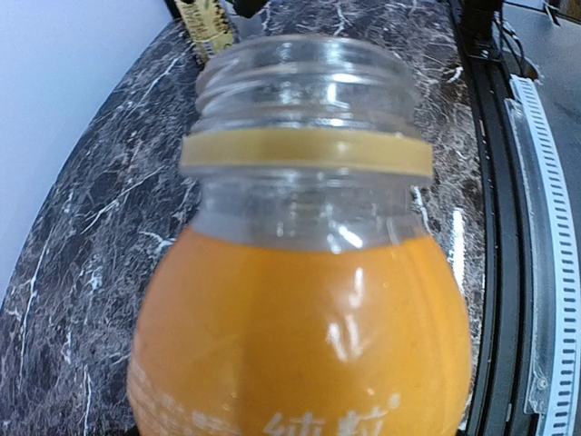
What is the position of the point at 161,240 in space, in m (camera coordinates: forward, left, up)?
(0.369, 0.152, -0.026)

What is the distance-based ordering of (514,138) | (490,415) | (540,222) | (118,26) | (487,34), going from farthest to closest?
(118,26) > (487,34) > (514,138) > (540,222) > (490,415)

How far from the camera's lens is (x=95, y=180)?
45.7cm

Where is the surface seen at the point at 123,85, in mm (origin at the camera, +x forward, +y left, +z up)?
(589, 354, 297)

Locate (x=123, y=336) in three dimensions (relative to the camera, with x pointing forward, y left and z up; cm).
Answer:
(31.9, 18.8, -13.9)

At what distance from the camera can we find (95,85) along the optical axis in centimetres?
57.3

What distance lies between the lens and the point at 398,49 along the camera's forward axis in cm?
44.8

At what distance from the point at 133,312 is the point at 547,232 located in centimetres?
48.8

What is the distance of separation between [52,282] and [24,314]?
0.089 metres

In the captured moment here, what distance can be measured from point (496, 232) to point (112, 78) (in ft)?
2.613

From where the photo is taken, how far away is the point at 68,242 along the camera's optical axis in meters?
0.408

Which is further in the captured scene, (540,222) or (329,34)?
(329,34)

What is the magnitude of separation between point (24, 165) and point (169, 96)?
31.9 centimetres

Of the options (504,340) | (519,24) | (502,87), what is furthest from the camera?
(519,24)

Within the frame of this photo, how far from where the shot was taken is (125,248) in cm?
37.6

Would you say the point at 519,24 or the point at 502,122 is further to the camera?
the point at 519,24

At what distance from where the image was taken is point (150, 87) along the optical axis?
0.549 metres

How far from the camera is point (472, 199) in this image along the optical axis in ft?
0.997

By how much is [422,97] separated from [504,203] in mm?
189

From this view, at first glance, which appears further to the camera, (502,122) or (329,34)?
(329,34)

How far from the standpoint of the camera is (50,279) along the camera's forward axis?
1.264ft

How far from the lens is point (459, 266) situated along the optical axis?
0.276 m

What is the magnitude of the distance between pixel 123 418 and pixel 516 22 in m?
0.946
